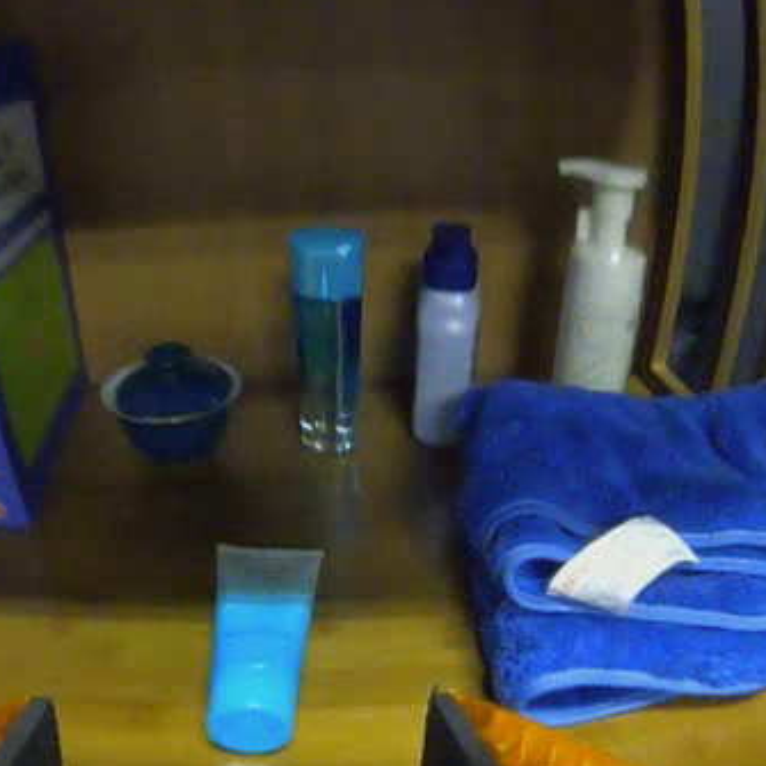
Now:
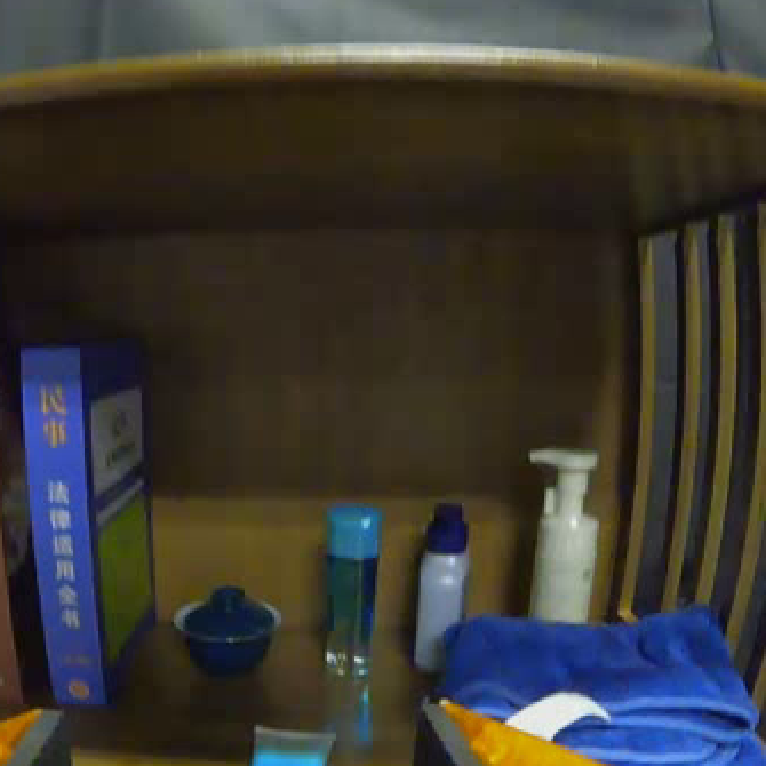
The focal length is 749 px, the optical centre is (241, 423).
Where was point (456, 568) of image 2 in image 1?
[464, 310]
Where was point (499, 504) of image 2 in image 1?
[511, 219]
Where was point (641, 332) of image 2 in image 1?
[689, 32]
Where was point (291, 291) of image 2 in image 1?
out of view
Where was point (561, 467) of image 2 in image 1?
[598, 183]
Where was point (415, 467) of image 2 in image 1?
[400, 175]
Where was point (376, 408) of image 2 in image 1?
[345, 107]
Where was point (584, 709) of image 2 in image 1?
[666, 550]
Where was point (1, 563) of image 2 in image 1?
out of view
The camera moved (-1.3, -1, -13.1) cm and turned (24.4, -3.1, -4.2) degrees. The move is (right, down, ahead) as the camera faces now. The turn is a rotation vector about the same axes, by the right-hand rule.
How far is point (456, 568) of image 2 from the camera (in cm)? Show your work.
In image 1: (464, 310)
Lens distortion: too large to triangulate
Depth by eye ≈ 48.7 cm
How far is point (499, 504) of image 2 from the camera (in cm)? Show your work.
In image 1: (511, 219)
Lens distortion: too large to triangulate
Depth by eye ≈ 56.7 cm
